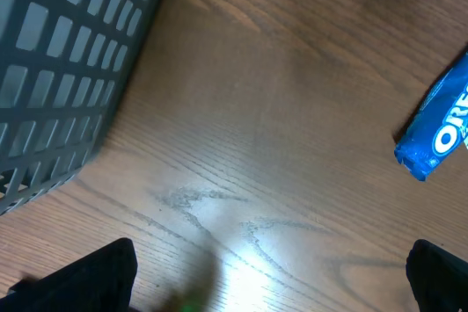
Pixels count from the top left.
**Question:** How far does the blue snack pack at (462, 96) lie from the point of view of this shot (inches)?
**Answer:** 11.4 inches.

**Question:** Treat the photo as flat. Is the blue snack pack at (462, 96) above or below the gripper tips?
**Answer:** Above.

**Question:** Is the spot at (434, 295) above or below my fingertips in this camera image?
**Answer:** Below.

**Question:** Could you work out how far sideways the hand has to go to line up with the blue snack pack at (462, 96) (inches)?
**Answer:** Right 7.8 inches.

